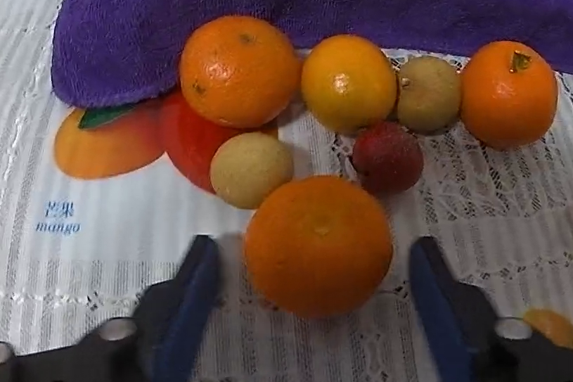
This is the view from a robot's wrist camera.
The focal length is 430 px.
Prompt: If the brownish-yellow round fruit at (252,167) were turned to face the small red fruit at (384,153), would it be facing to the left or right in the photo?
Response: Right

Prompt: After swapping the small red fruit at (384,153) with the brownish-yellow round fruit at (252,167), is the brownish-yellow round fruit at (252,167) on the left or right side of the small red fruit at (384,153), as seen by the camera?
Response: Right

